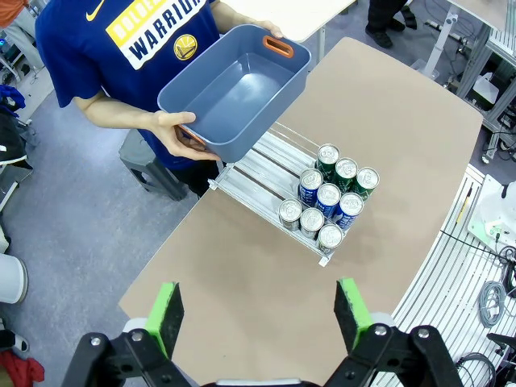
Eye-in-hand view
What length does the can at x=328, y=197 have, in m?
Roughly 0.069 metres.

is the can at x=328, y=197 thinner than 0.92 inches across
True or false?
False.

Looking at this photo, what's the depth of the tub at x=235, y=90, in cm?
Looks like 62.3 centimetres.

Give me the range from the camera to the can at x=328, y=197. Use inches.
24.0 inches or so.

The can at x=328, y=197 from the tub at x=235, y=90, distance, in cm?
31.5 centimetres

